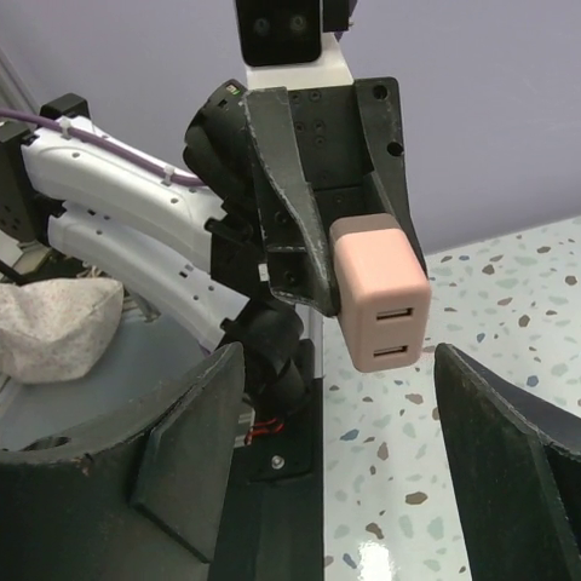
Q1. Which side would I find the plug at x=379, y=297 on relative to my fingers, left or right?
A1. Right

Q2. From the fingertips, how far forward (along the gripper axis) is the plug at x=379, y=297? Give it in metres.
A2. 0.013 metres

